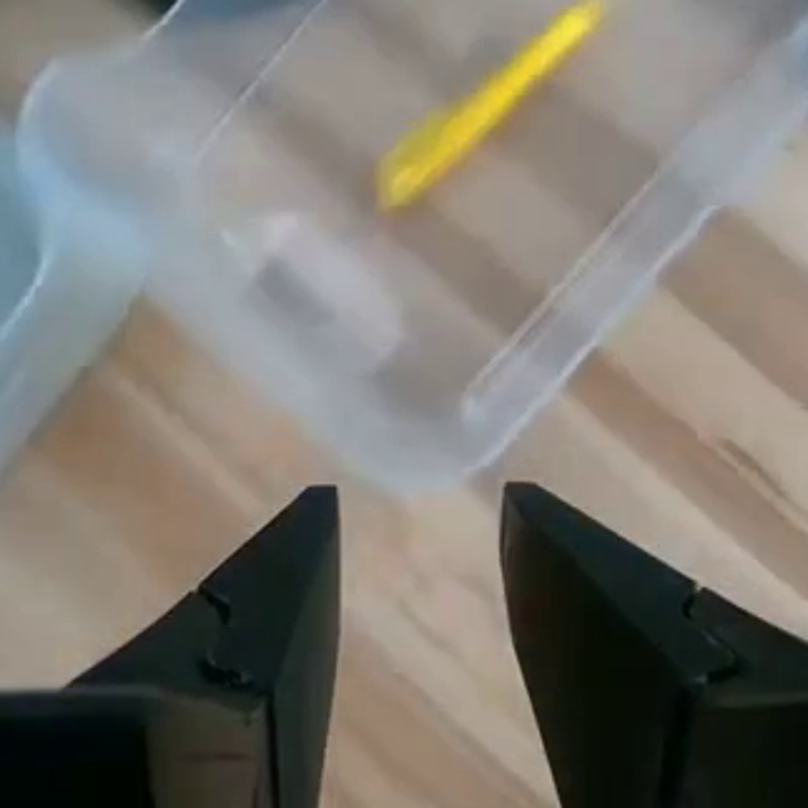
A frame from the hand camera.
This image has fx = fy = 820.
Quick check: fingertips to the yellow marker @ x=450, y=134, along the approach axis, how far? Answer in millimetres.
171 mm
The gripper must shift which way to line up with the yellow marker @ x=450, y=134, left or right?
right
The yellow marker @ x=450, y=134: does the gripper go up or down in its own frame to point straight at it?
up
